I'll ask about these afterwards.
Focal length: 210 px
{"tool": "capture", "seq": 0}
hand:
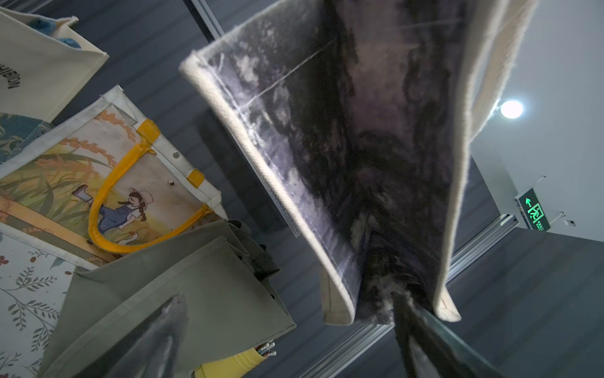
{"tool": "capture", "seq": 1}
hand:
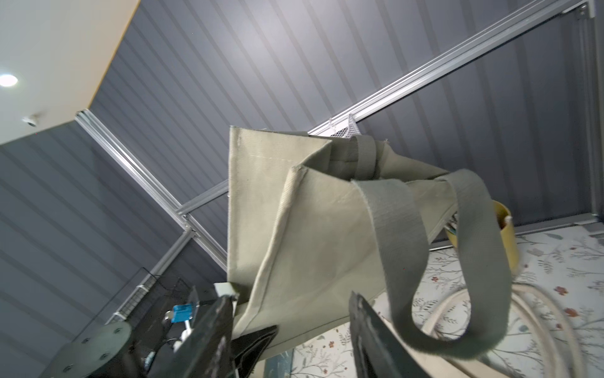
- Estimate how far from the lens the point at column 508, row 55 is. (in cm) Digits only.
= 39.1
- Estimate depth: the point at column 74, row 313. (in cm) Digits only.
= 61.0
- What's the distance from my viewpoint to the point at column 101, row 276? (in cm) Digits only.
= 68.0
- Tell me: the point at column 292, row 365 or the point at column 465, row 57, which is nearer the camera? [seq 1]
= point at column 465, row 57
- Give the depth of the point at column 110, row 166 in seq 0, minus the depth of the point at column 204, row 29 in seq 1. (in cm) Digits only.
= -16.7
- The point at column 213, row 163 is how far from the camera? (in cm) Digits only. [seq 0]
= 59.0
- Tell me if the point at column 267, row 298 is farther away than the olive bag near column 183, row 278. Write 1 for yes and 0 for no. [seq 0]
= 1
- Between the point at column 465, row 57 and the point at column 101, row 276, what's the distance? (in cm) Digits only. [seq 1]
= 110.3
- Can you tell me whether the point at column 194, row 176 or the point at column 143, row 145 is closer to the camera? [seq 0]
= point at column 143, row 145
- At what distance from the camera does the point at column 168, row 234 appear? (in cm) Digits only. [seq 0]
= 42.1
